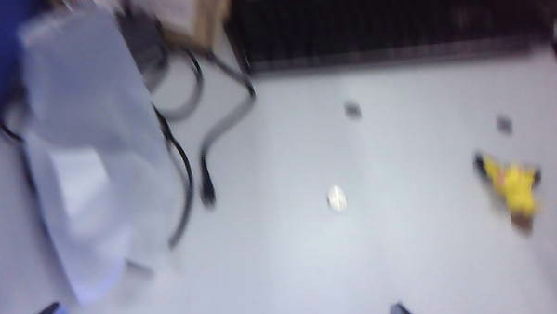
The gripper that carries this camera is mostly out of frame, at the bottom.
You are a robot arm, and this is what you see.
(1) For alignment with the crumpled white plastic bag at (92, 150), what lateral step should the arm take?
(A) left: 14.1 centimetres
(B) right: 14.1 centimetres
Solution: A
(2) How far is the crumpled white plastic bag at (92, 150) beyond where the jaws currently end, along the gripper axis?
(A) 24.3 centimetres
(B) 53.0 centimetres
(C) 11.1 centimetres
Solution: A
